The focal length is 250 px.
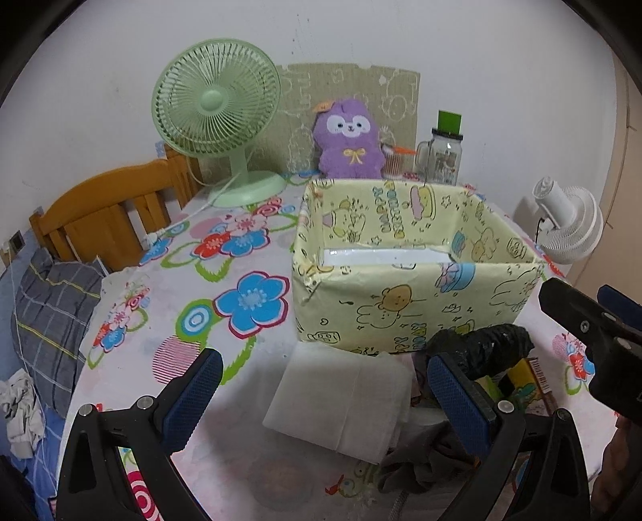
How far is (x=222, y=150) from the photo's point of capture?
1.152ft

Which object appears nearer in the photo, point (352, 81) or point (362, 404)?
point (362, 404)

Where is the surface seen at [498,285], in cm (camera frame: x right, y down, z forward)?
(12.5, 0.4, 14.4)

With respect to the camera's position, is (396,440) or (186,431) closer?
(186,431)

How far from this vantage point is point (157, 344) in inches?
8.31

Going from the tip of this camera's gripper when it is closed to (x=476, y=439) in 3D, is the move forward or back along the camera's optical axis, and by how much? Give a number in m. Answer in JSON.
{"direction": "back", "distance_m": 0.074}

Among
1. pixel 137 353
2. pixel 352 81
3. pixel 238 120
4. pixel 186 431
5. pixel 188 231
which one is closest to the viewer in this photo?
pixel 186 431

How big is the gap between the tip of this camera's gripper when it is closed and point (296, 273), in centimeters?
4.2

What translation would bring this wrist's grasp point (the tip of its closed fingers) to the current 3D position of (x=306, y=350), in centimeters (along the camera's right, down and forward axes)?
(-1.3, 1.8, 5.0)

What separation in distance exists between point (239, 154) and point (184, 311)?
0.340 m

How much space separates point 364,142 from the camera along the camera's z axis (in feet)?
1.427

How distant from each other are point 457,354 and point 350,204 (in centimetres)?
18.6

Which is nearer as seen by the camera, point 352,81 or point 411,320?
point 411,320

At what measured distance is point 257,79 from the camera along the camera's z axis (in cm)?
27.4

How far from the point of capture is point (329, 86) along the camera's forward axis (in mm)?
437

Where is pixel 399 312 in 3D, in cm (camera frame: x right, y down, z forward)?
(5.0, 2.2, 15.9)

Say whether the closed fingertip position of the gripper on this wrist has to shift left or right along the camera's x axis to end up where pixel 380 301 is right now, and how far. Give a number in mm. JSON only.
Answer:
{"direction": "right", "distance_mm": 35}

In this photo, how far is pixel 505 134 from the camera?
483 millimetres

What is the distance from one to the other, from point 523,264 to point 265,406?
0.224m

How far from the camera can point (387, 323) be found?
0.548ft

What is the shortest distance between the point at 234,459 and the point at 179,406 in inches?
4.53

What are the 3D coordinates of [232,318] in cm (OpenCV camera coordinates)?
(-9.4, 3.9, 23.9)

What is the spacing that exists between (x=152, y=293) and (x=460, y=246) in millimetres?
394

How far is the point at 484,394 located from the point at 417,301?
0.086 m

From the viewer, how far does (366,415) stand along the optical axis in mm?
149

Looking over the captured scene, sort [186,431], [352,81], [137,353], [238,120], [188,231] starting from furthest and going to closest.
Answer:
1. [352,81]
2. [188,231]
3. [238,120]
4. [137,353]
5. [186,431]

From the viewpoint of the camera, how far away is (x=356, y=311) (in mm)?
157
